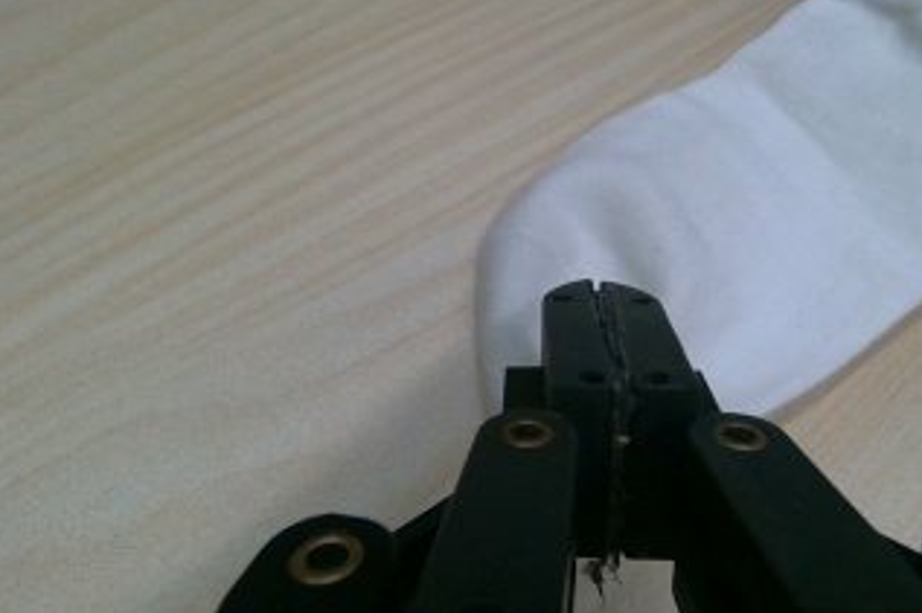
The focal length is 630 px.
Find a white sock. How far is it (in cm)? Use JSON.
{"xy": [786, 196], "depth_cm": 15.0}
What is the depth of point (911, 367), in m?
0.14
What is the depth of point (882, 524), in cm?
12.3
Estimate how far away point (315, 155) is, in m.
0.14
